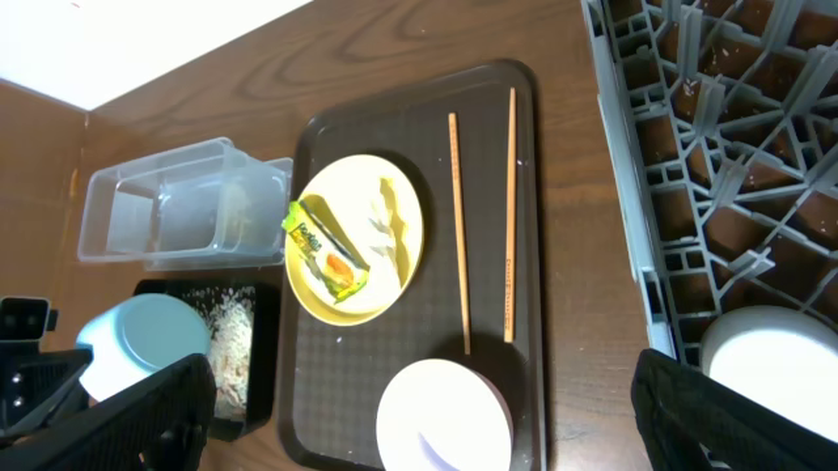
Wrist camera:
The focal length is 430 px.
TCP advance needed to reach the chopstick at <452, 115> (mm) = 376
the chopstick at <452, 115> side relative to gripper (left/right) = right
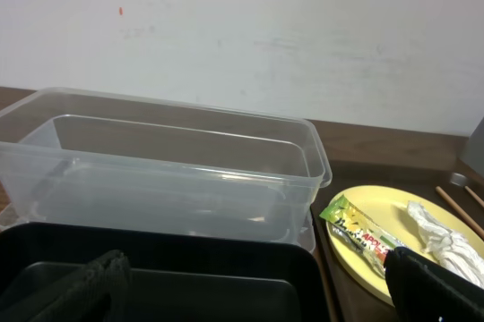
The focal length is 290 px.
TCP advance needed to reach the chopstick at <471, 223> (mm) = 240
the chopstick at <471, 223> side relative to gripper (left/right) = right
